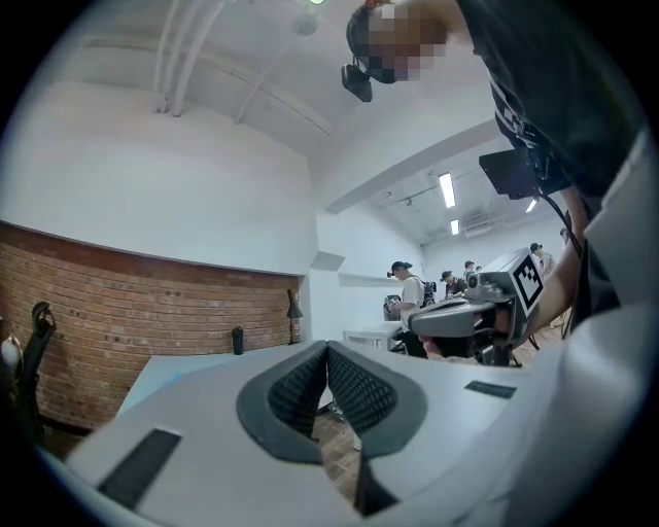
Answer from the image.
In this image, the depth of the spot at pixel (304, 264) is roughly 5.0 ft.
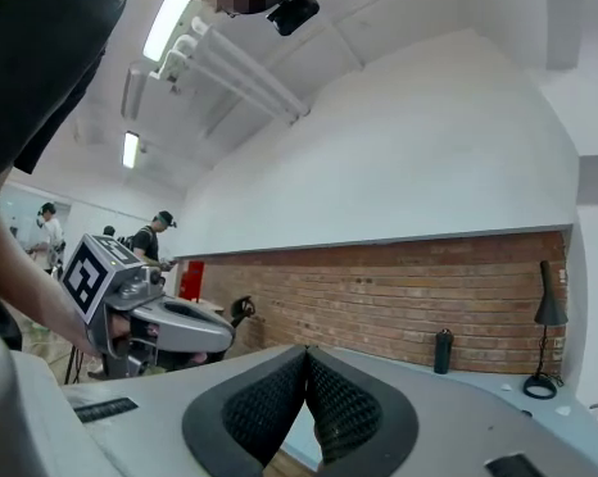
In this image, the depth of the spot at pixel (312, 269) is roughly 4.7 ft.
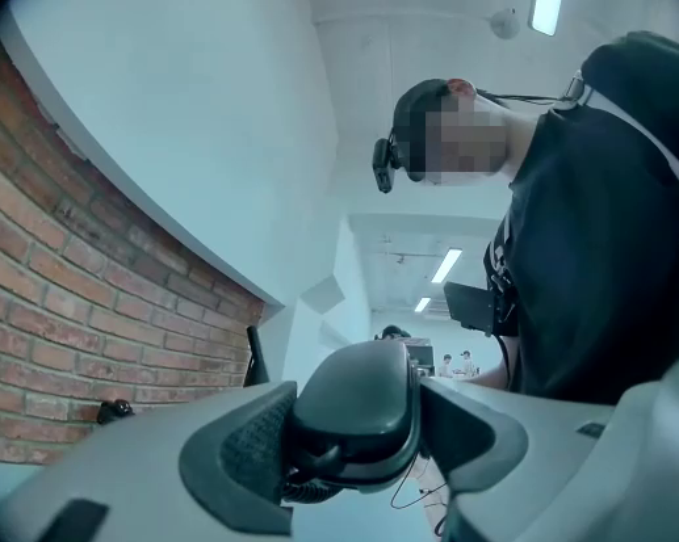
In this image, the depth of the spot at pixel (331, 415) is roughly 0.3 ft.
